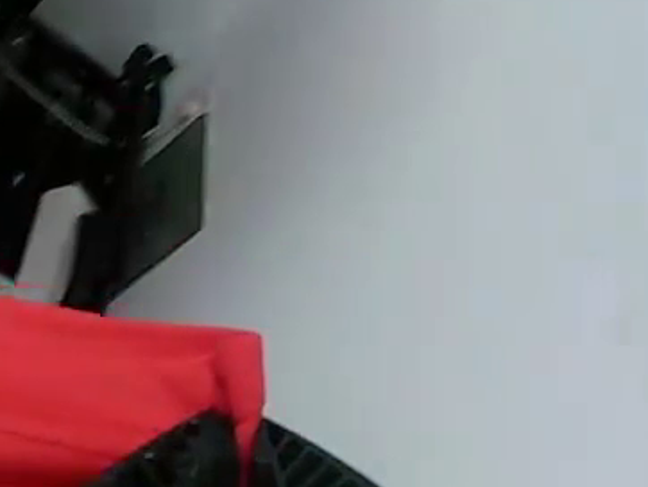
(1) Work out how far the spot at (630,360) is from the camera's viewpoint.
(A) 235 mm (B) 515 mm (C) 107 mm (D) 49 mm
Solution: B
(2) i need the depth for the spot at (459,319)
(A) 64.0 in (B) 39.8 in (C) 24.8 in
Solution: C
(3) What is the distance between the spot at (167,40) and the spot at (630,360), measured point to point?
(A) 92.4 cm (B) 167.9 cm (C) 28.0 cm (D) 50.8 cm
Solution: A
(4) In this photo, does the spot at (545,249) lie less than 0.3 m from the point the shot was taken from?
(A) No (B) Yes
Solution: A
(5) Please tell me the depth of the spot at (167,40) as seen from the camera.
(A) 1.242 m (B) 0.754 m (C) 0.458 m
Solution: A
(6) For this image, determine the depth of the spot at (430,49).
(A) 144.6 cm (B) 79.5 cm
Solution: B
